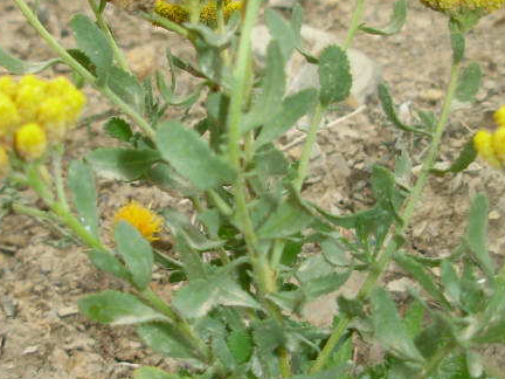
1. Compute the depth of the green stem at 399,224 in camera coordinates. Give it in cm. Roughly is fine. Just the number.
28
